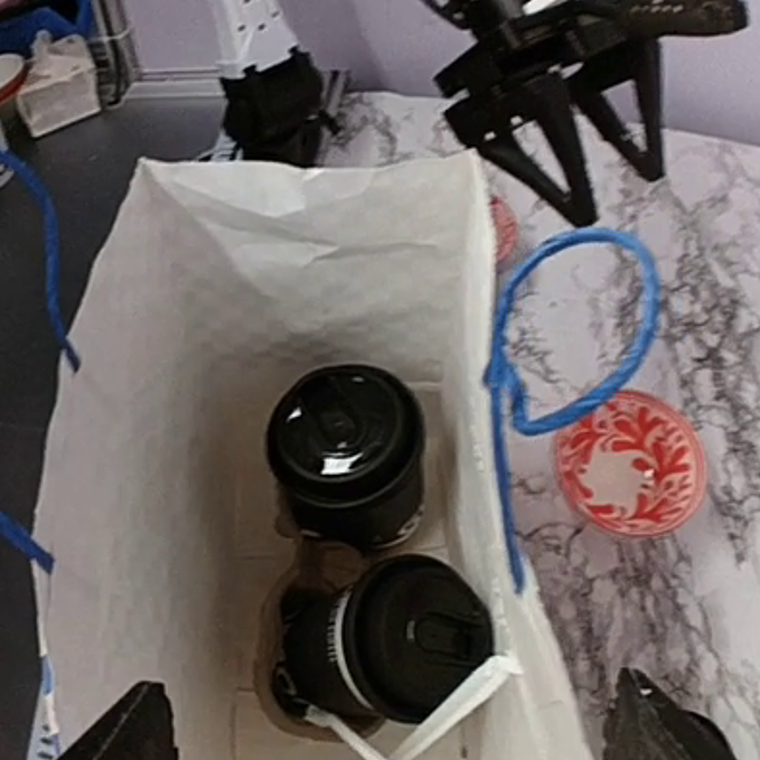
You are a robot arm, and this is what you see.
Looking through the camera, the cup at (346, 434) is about 349 millimeters away.
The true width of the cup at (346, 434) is 82 millimeters.
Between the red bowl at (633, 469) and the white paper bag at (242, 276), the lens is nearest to the white paper bag.
